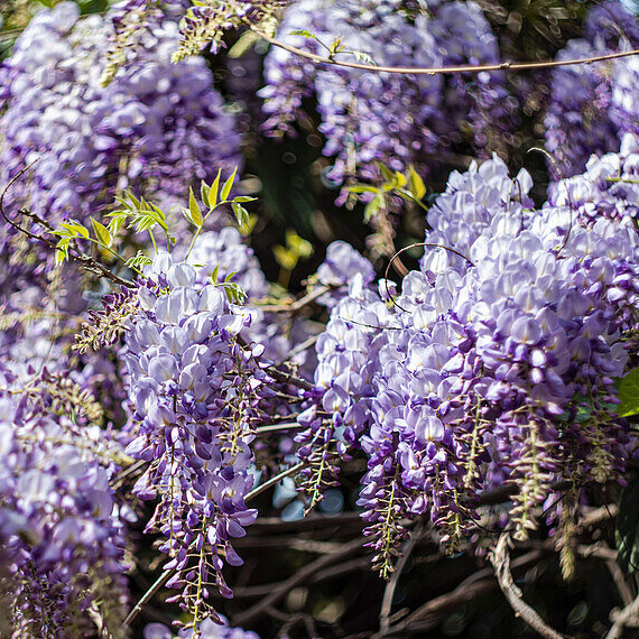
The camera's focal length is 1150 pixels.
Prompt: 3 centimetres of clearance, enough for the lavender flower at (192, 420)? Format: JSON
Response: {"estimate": false}

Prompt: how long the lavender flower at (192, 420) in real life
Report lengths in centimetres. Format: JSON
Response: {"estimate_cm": 23.3}

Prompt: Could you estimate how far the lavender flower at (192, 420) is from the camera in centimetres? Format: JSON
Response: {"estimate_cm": 75.5}

